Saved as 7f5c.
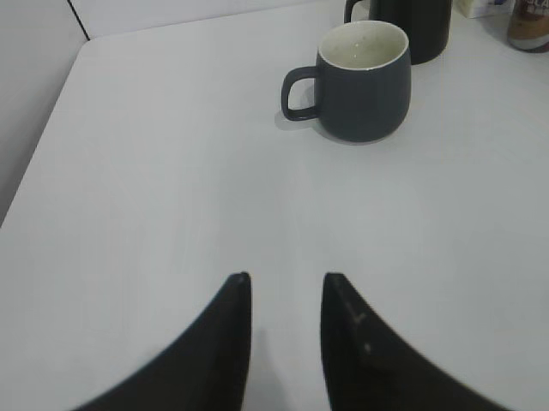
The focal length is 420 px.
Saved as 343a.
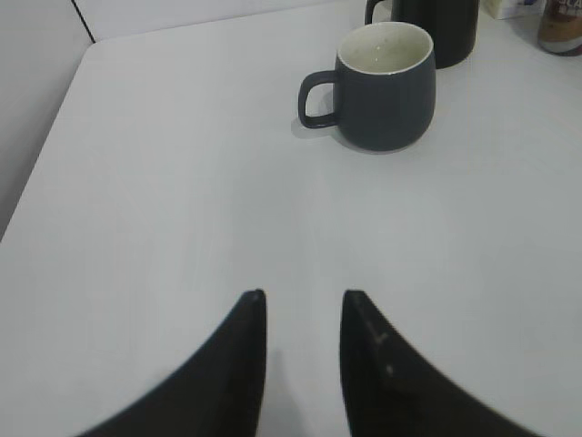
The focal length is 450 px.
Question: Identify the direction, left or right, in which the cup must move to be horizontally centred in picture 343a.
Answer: Left

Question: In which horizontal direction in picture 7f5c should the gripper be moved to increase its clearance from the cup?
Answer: Left

